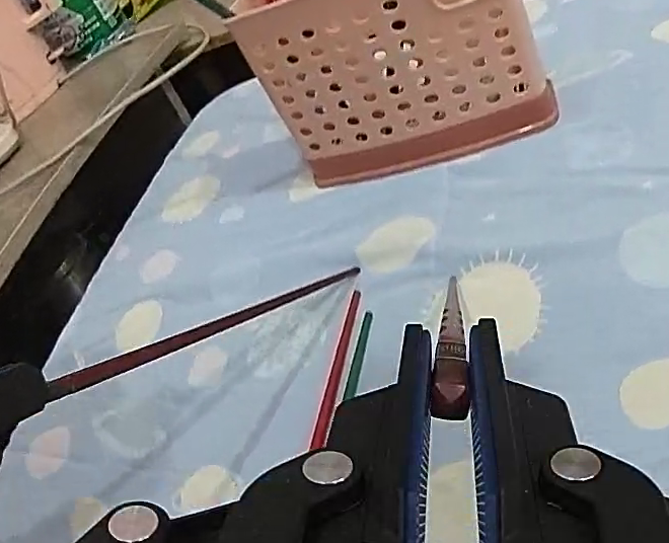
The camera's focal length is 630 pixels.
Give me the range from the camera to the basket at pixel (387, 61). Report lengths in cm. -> approx. 37.5 cm
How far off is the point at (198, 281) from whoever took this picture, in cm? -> approx. 45.3 cm
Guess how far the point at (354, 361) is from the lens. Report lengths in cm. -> approx. 33.6 cm
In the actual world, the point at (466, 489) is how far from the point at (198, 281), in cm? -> approx. 26.3 cm
